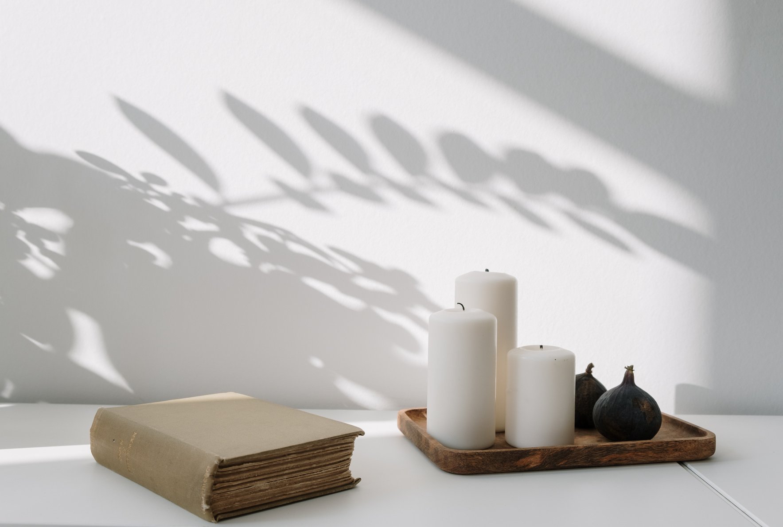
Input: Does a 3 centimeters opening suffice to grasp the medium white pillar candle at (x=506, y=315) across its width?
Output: no
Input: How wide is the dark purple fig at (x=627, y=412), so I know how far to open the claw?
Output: 6.2 centimeters
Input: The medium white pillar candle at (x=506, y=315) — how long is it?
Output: 15.1 centimeters
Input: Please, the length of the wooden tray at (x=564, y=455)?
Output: 26.6 centimeters
